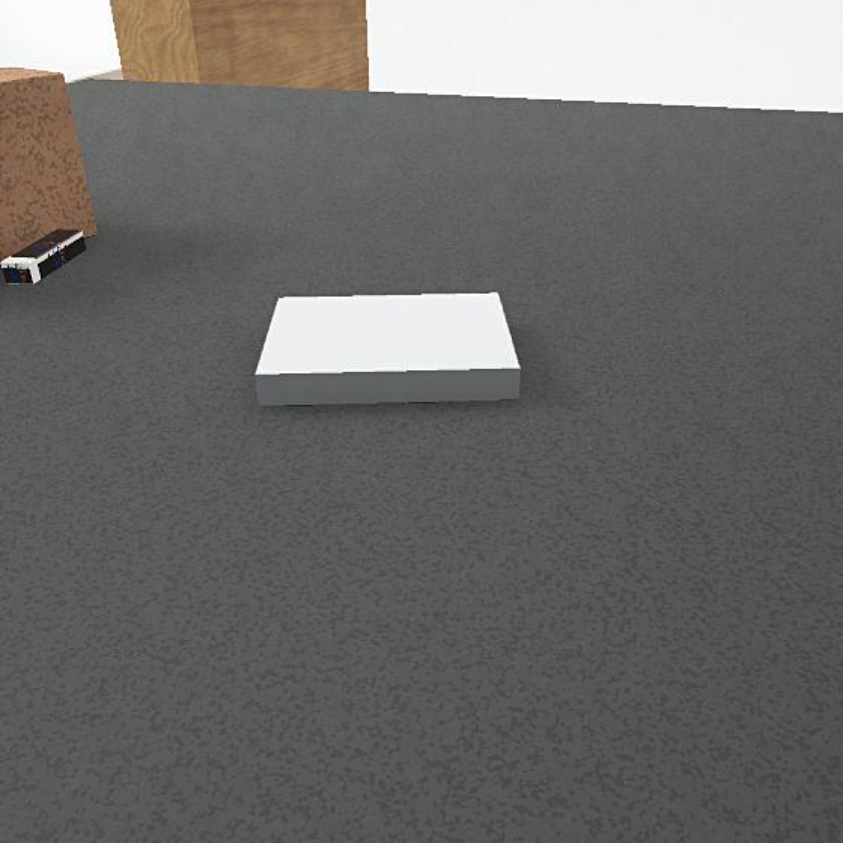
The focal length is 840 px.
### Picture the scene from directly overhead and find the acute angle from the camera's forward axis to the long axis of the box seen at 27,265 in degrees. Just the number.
9

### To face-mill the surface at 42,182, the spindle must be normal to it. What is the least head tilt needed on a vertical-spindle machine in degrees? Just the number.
90

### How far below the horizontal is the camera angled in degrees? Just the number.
30

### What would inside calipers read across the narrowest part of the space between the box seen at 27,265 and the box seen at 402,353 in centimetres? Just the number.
17.5

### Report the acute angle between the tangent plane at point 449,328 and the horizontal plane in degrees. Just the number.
0

